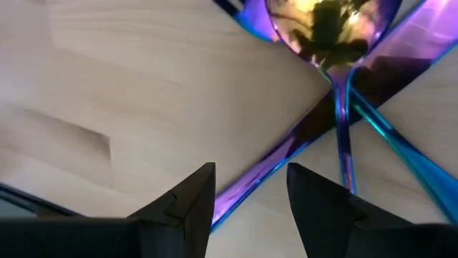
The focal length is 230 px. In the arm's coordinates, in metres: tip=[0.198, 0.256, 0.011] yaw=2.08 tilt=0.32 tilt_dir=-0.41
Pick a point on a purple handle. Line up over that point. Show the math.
Purple handle: pixel (286, 151)
Spot straight below the gripper: (256, 153)
Offset right in the picture ≈ 0.015 m
Offset up in the picture ≈ 0.004 m
Picture right, in the arm's axes = (cos(yaw), sin(yaw)) = (cos(2.08), sin(2.08)) = (-0.487, 0.873)
Picture up, in the arm's axes = (-sin(yaw), cos(yaw)) = (-0.873, -0.487)
Move = offset right × picture right + offset up × picture up = 0.015 × (-0.487, 0.873) + 0.004 × (-0.873, -0.487) = (-0.011, 0.011) m
Target = tip + move = (0.198, 0.256) + (-0.011, 0.011) = (0.187, 0.267) m
Length of the move = √((-0.011)² + 0.011²) = 0.016 m
Lined up before the move (within 0.02 m)? 0.016 < 0.02, so yes
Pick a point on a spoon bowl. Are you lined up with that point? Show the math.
Spoon bowl: pixel (325, 29)
Spot straight below the gripper: (256, 153)
Offset right in the picture ≈ 0.021 m
Offset up in the picture ≈ 0.060 m
Picture right, in the arm's axes = (cos(yaw), sin(yaw)) = (cos(2.08), sin(2.08)) = (-0.487, 0.873)
Picture up, in the arm's axes = (-sin(yaw), cos(yaw)) = (-0.873, -0.487)
Move = offset right × picture right + offset up × picture up = 0.021 × (-0.487, 0.873) + 0.060 × (-0.873, -0.487) = (-0.063, -0.011) m
Target = tip + move = (0.198, 0.256) + (-0.063, -0.011) = (0.135, 0.245) m
Length of the move = √((-0.063)² + (-0.011)²) = 0.064 m
Lined up (within 0.02 m)? 0.064 ≥ 0.02, so no
